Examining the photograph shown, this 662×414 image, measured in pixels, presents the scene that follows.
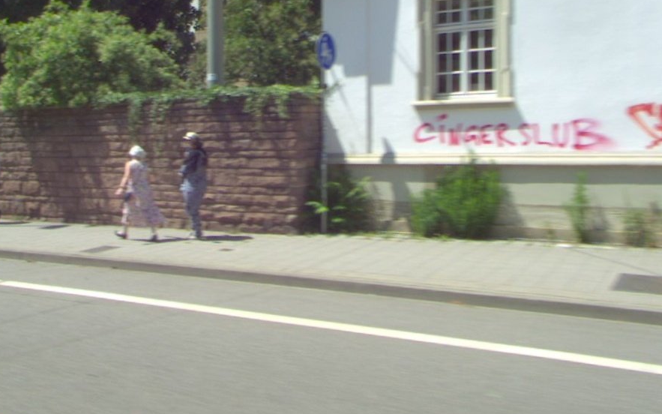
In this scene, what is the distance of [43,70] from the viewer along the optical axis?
45.6 ft

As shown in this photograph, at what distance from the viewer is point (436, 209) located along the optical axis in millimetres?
11761

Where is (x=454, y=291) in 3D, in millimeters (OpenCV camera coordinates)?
(1311, 862, 8263)

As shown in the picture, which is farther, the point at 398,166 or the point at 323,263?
the point at 398,166

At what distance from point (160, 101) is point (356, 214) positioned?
4.09 metres

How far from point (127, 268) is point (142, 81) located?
6.10 m

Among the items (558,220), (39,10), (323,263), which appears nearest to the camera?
(323,263)

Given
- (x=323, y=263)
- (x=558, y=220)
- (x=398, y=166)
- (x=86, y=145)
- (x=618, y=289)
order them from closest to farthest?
(x=618, y=289) → (x=323, y=263) → (x=558, y=220) → (x=398, y=166) → (x=86, y=145)

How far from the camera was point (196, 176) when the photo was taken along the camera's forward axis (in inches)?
465

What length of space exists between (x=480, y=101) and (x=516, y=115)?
0.55 meters

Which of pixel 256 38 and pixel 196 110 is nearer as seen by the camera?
pixel 196 110

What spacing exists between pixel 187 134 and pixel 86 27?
3.62 metres

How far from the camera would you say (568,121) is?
1122cm

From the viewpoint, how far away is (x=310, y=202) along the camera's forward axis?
1253 cm

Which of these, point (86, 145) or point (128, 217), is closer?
point (128, 217)

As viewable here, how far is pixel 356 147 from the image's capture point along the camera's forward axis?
1262 cm

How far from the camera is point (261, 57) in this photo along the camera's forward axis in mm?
17924

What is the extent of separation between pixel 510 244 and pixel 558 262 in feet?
4.87

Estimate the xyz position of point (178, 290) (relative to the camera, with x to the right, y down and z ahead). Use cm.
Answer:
(-180, 94, 853)

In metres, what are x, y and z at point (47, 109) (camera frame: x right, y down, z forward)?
(-5.80, -1.90, 14.42)

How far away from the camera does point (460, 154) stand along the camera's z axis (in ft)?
39.1

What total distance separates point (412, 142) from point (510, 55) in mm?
1987

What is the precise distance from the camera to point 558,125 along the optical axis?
11.3m
